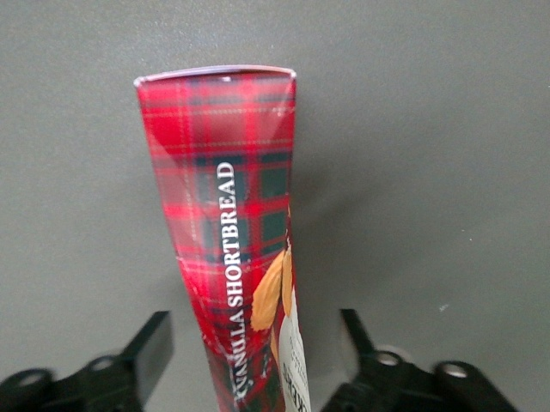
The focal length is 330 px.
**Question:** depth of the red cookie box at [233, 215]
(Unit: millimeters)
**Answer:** About 90 millimeters.

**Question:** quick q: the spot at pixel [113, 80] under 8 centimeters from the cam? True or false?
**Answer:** False.

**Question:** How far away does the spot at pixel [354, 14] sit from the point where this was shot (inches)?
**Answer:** About 6.8 inches.

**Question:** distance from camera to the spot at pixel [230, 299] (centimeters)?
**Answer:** About 9.5 centimeters.

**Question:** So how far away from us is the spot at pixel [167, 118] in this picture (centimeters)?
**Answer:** About 8.4 centimeters.

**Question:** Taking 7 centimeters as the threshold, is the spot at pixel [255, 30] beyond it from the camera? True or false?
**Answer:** True.

